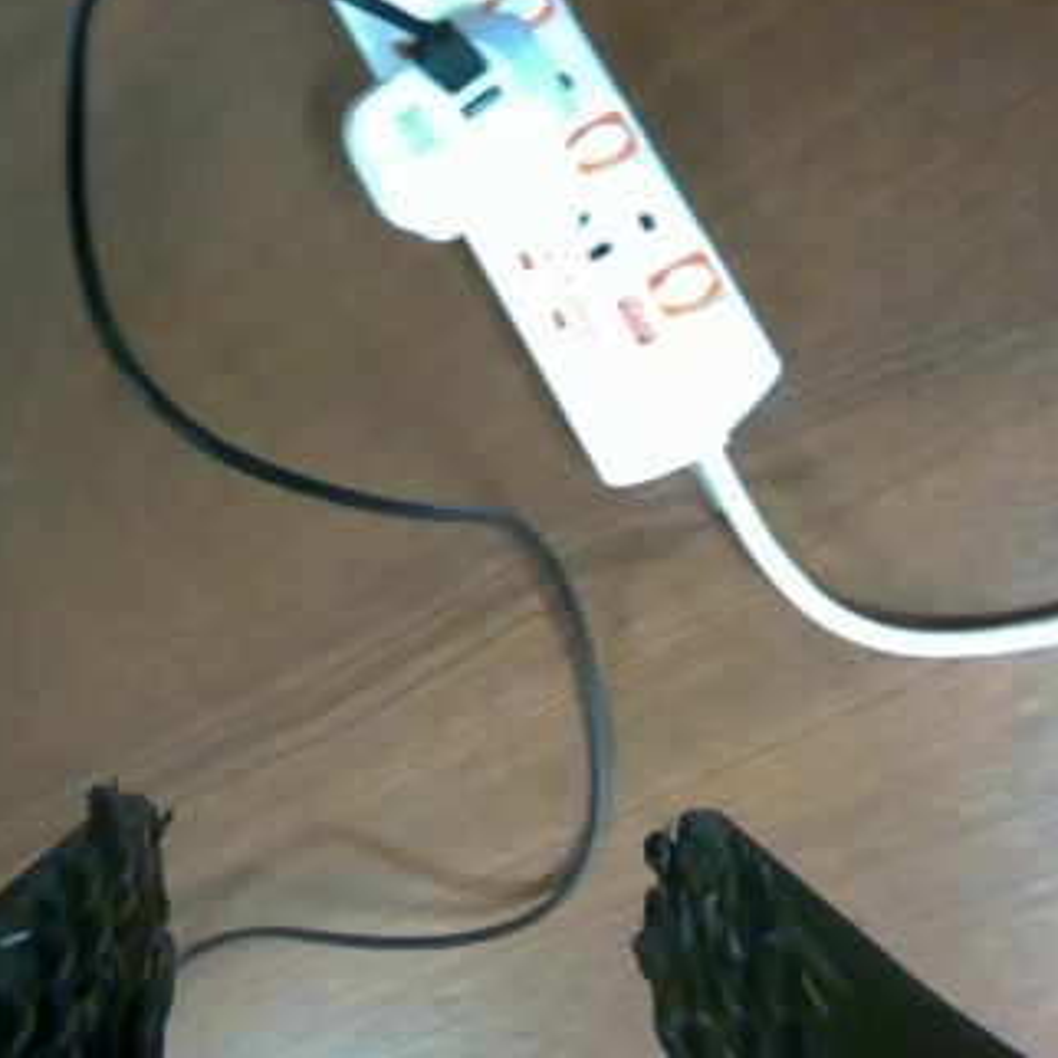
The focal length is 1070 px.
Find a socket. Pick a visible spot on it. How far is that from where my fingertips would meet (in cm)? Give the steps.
Where the fingertips would meet: pixel (422, 854), depth ≈ 9.5 cm
Socket: pixel (612, 280), depth ≈ 34.3 cm
Forward = object depth − fingertip depth = 34.3 − 9.5 = 24.8 cm
Right of the fingertips ≈ 6.1 cm
Down from the fingertips ≈ -9.3 cm
Total distance = √(forward² + right² + down²) = √(24.8² + 6.1² + (-9.3)²) = 27.2 cm
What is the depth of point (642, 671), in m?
0.367
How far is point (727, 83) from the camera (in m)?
0.355
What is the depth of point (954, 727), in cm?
33.5
